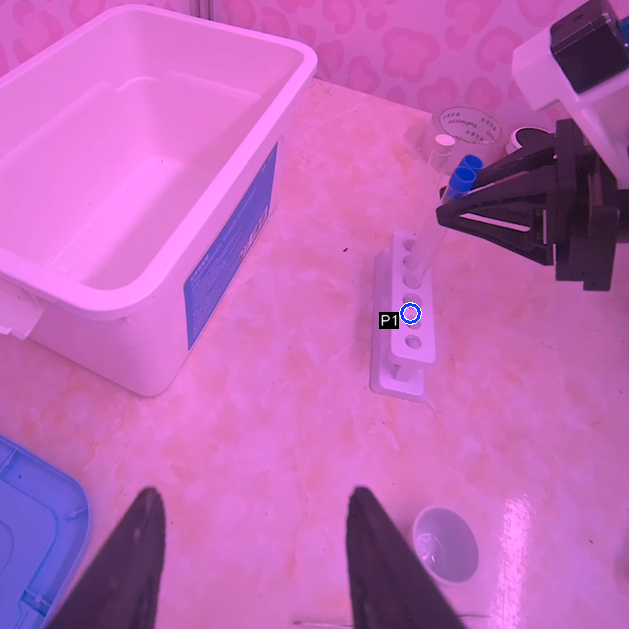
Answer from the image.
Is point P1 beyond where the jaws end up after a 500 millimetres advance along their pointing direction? No
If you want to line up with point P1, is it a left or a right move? right
